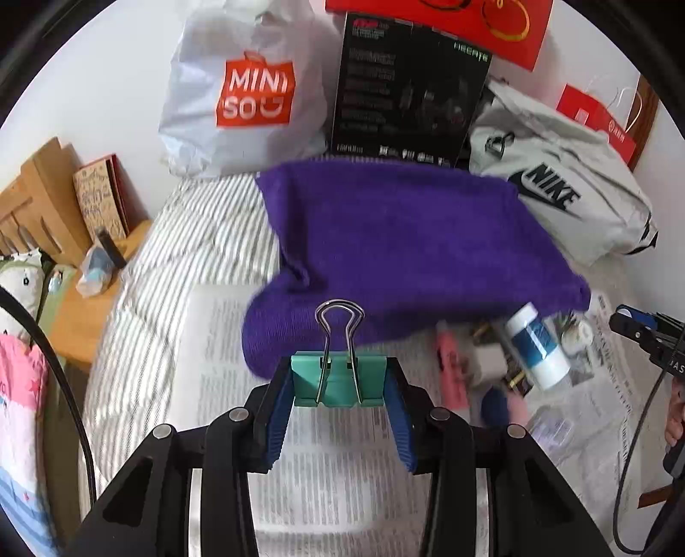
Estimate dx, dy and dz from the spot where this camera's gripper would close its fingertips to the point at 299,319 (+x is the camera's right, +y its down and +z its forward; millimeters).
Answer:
(-24, -21, 32)

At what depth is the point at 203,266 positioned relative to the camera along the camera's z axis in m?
0.229

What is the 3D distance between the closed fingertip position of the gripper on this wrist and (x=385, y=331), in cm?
6.8

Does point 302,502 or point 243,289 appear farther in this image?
point 243,289

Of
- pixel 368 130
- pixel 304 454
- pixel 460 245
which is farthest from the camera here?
pixel 368 130

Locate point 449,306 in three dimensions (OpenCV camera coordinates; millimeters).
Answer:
(83, 7, 184)

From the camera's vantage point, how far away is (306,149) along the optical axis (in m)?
0.328

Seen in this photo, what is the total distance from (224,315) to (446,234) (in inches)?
9.59

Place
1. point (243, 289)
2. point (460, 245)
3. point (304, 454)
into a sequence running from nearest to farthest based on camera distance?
point (304, 454) → point (243, 289) → point (460, 245)

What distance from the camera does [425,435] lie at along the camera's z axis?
67 millimetres

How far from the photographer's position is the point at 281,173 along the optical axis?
0.856ft

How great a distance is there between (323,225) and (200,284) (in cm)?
13.4

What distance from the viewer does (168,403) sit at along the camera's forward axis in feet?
0.502

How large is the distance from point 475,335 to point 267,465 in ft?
0.659

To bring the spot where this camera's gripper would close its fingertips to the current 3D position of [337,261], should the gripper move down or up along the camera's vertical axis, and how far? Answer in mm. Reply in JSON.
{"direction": "up", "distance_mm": 67}

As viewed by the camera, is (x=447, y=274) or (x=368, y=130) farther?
(x=368, y=130)

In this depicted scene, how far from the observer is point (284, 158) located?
312mm

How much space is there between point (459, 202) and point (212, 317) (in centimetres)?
32.8

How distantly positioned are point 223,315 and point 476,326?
216mm

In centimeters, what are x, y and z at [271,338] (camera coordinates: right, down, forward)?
(-4.2, 2.6, 16.1)

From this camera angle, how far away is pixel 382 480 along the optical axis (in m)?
0.139

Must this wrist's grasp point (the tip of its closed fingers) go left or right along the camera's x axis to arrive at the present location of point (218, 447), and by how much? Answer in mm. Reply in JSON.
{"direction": "left", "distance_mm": 33}

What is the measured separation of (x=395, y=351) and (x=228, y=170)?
0.991ft

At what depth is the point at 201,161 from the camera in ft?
0.917

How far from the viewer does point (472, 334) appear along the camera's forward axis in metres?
0.208

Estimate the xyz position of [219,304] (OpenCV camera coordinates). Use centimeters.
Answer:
(-9.8, 0.6, 20.2)

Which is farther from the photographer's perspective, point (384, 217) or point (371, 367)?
point (384, 217)
